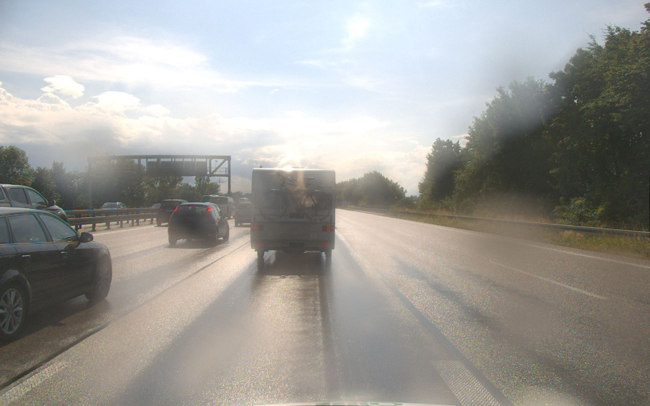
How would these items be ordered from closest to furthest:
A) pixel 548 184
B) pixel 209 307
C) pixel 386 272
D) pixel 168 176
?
pixel 209 307 → pixel 386 272 → pixel 548 184 → pixel 168 176

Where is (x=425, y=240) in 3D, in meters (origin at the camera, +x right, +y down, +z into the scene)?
(4.11, 1.66, 23.69)

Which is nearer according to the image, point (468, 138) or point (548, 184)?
point (548, 184)

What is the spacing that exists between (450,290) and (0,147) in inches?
2952

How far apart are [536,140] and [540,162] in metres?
2.23

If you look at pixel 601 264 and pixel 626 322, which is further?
pixel 601 264

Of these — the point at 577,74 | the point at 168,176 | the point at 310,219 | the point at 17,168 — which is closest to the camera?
the point at 310,219

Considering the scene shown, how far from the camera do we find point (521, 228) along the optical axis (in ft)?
90.4

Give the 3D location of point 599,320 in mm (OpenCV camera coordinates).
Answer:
(3585, 1543, 7294)

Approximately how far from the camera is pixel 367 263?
1408 cm

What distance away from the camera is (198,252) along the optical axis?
16.8 meters

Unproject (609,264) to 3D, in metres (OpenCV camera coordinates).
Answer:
(7.43, 1.65, 14.52)

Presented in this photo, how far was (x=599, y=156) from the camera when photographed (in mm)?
26363

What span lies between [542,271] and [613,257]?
5.40 meters

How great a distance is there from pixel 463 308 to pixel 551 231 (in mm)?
18458

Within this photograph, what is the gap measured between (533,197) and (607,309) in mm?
28840

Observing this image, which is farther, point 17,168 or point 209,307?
point 17,168

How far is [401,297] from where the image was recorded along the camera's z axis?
354 inches

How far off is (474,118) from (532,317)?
116 feet

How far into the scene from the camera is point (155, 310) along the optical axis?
7.81 m

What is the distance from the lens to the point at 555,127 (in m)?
30.0

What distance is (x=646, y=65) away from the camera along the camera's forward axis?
19.8 m

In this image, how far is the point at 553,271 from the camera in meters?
12.8
